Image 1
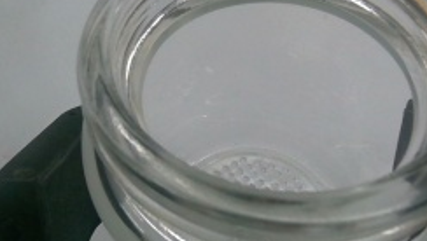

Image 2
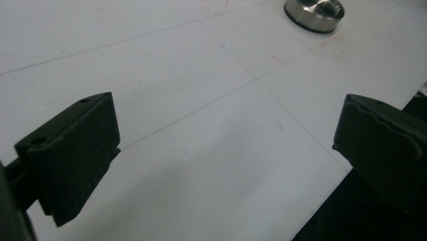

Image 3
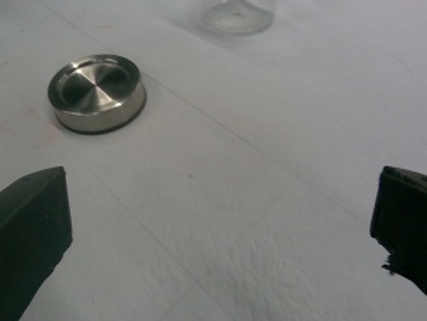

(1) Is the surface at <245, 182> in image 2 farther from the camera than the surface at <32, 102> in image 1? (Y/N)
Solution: N
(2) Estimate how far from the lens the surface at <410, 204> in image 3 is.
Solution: 7.9 cm
